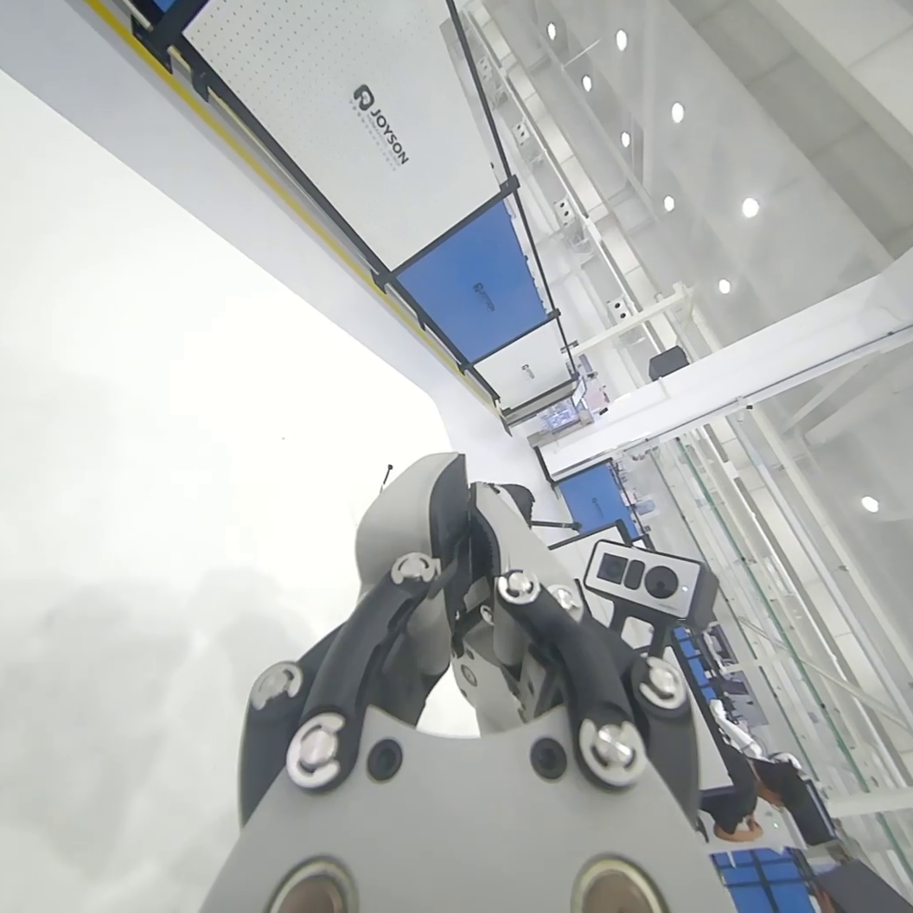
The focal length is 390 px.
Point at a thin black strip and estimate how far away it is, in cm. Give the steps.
Location: (511, 185)
Edges: (398, 274), (517, 179)
Size in pixels = sqrt((517 - 398)^2 + (274 - 179)^2) = 152 px
Physical size: about 76.8 cm
Depth = focal length * physical size / size in pixels = 390 * 76.8 / 152 = 197.1 cm
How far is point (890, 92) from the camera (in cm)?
194.4
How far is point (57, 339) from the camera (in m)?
0.21
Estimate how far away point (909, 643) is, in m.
3.41
